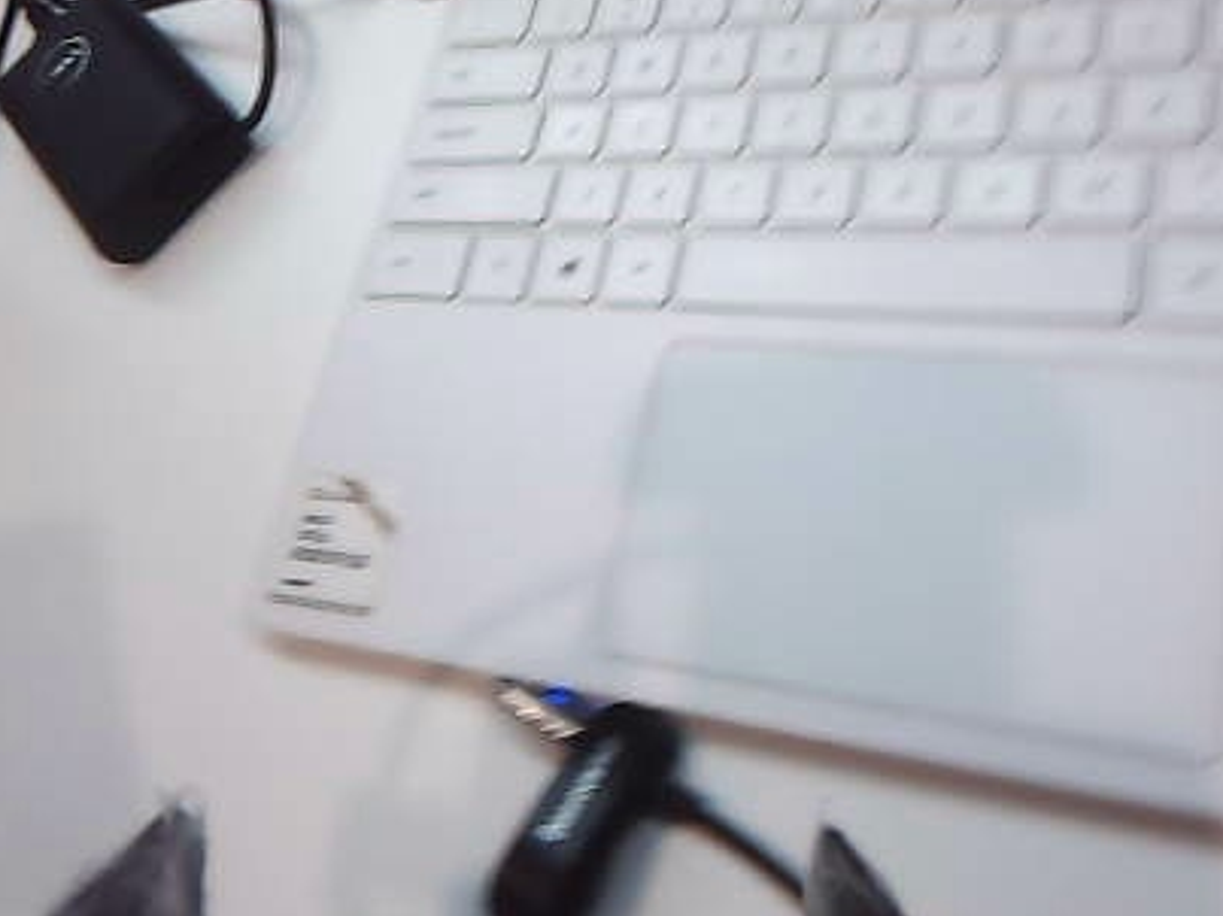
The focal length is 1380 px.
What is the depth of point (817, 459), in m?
0.267
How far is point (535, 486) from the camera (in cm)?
29.5
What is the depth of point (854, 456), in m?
0.264
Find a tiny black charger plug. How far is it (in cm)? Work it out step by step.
Position in the image: (617, 771)
Edge pixels: (540, 798), (618, 845)
Apparent size = √((618 − 540)² + (845 − 798)²) = 91 px
True size ≈ 1.6 cm
Depth = focal length × true size / apparent size = 1380 × 1.6 / 91 = 24.3 cm
